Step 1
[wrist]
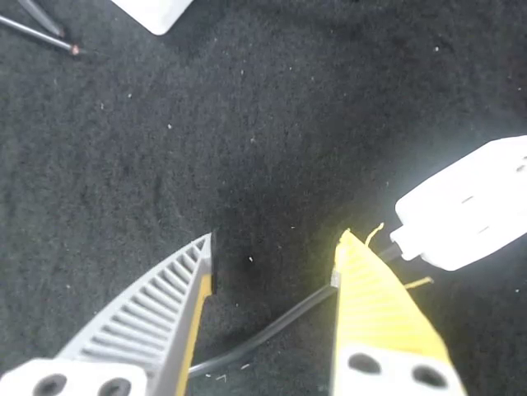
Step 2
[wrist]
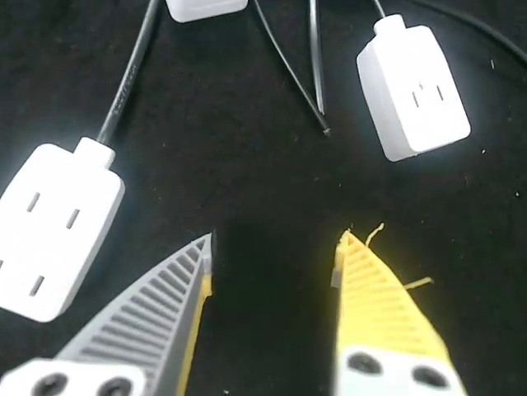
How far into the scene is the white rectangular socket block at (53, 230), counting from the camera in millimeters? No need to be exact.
From where the picture was taken, the white rectangular socket block at (53, 230) is about 112 millimetres away.
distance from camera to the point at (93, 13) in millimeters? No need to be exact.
The estimated depth of the point at (93, 13) from the camera is 137 millimetres.
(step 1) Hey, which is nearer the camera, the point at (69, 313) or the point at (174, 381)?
Comparing the point at (69, 313) and the point at (174, 381), the smaller distance from the camera belongs to the point at (174, 381).
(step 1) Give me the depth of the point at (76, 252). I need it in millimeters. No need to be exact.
The camera is separated from the point at (76, 252) by 135 millimetres.
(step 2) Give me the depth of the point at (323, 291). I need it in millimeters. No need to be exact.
In camera coordinates, the point at (323, 291) has a depth of 152 millimetres.
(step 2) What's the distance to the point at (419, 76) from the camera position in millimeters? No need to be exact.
The depth of the point at (419, 76) is 145 millimetres.
